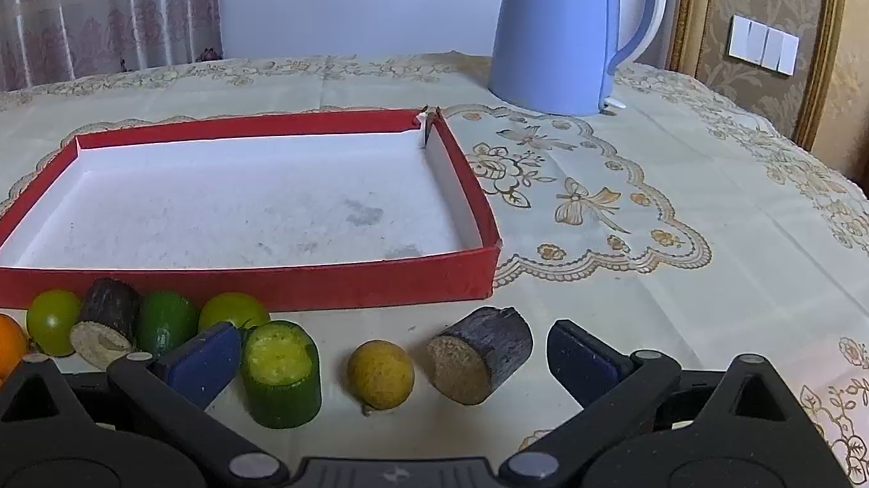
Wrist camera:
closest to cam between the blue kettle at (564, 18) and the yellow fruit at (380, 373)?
yellow fruit

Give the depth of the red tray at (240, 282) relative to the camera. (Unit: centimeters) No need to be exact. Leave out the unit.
22

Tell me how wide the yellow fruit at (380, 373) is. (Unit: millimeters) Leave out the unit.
29

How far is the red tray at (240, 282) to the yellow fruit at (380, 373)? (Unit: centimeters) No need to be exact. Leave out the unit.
8

